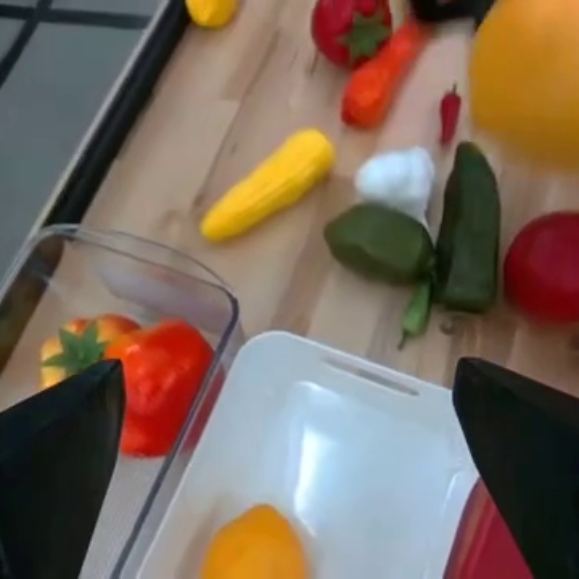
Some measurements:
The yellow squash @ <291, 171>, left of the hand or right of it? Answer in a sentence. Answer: To bring the tool in line with the yellow squash @ <291, 171>, nudge it right.
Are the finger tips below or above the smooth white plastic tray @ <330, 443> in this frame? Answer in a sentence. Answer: The finger tips appear above the smooth white plastic tray @ <330, 443> in the frame.
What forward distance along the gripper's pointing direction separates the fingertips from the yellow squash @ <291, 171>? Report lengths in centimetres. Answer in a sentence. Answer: The remaining forward travel before the fingers are even with the yellow squash @ <291, 171> is 30.4 centimetres.
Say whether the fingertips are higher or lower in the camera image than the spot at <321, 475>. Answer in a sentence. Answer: In the camera image, the fingertips appear higher than the spot at <321, 475>.
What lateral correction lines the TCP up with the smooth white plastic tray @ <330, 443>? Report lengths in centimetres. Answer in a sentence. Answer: Measured left/right from the fingertips, the smooth white plastic tray @ <330, 443> sits 4.7 centimetres right.
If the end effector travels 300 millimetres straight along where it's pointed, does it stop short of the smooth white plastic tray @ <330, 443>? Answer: nope
